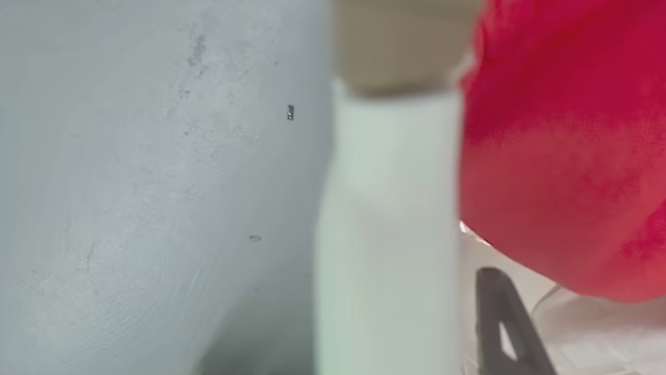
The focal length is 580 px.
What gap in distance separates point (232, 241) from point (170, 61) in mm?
127

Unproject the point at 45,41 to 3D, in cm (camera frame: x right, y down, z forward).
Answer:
(-17.8, -9.1, 41.8)

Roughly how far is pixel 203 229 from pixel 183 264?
0.031m

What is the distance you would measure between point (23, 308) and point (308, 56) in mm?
269

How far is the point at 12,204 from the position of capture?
0.439 m

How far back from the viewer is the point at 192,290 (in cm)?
44.4

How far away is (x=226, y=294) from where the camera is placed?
17.53 inches

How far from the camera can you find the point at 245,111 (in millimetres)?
417

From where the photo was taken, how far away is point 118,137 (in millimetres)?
426

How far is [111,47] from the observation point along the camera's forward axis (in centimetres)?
41.8

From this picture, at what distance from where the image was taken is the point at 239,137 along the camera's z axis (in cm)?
41.9

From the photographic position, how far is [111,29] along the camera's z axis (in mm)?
416

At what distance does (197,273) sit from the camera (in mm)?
441

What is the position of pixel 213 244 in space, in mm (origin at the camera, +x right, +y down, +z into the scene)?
(-83, 41, 436)

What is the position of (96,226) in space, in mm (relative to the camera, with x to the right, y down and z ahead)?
(-160, 28, 438)
